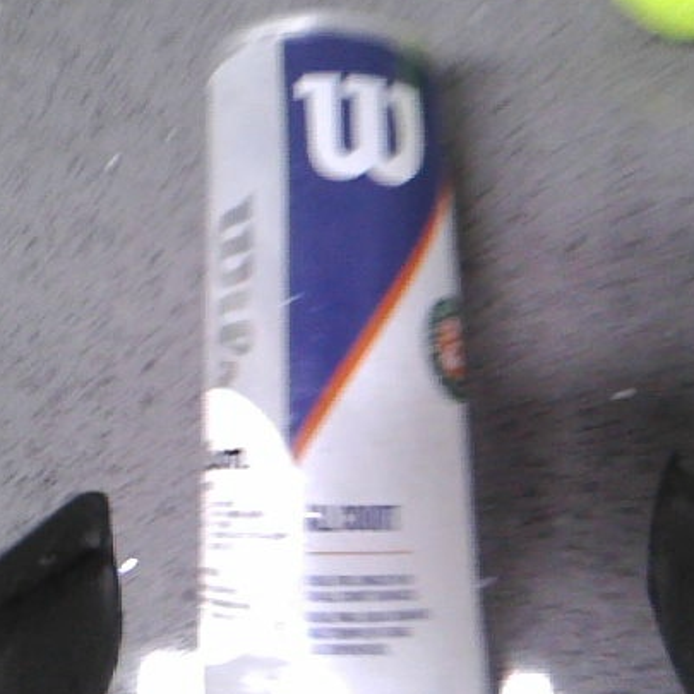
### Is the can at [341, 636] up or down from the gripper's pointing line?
Down.

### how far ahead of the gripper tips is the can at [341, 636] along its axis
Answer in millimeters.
65 mm.

